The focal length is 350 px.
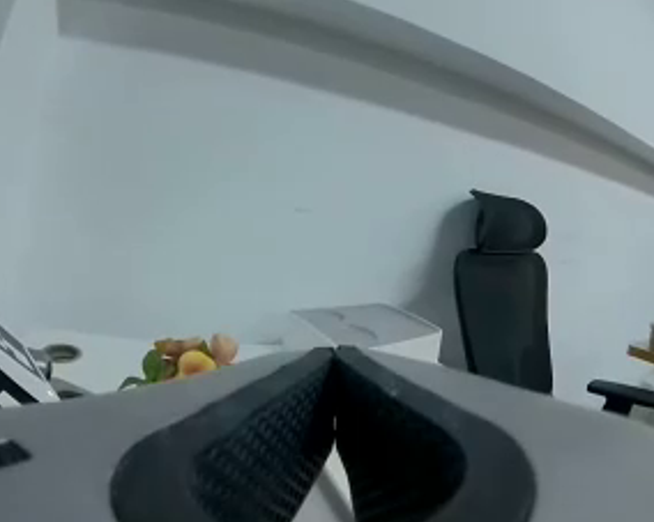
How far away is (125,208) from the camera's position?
652mm

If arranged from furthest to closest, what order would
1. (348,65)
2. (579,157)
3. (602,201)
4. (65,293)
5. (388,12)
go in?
(602,201) > (579,157) > (348,65) > (65,293) > (388,12)

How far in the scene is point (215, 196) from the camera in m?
0.713

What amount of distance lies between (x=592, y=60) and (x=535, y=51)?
36.5 cm

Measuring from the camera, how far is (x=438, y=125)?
34.61 inches

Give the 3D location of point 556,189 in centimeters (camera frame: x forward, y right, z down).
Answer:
(112.8, 85.0, -23.2)

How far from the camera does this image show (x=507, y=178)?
1.018 metres

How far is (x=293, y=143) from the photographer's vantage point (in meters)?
0.747

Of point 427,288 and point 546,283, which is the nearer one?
point 427,288

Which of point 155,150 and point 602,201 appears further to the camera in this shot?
point 602,201

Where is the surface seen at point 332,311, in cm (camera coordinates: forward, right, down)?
(73.3, 1.2, 10.5)

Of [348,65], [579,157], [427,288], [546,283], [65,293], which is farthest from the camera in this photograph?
[579,157]

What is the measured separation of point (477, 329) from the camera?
0.789 meters

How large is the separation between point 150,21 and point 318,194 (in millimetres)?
539

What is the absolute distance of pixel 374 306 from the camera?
0.804m

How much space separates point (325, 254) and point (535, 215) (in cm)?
67.0

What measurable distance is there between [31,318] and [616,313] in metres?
2.274

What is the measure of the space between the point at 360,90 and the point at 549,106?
2.304 feet

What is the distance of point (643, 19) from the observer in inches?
40.84

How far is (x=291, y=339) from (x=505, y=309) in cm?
57.5

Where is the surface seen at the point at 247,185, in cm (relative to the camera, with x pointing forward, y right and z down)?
(73.1, -17.4, -16.1)

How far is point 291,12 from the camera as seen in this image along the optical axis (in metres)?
0.643

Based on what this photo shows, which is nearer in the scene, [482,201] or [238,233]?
[238,233]
